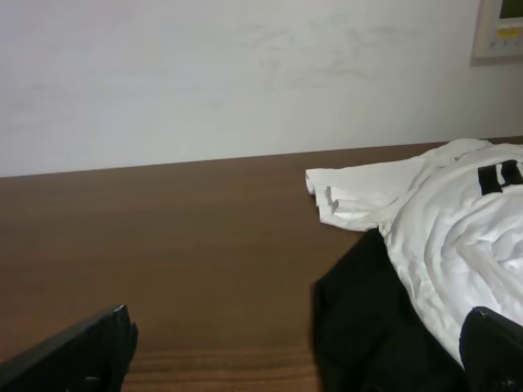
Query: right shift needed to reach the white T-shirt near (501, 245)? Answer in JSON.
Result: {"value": true}
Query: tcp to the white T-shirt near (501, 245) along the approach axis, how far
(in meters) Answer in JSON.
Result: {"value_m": 0.210}
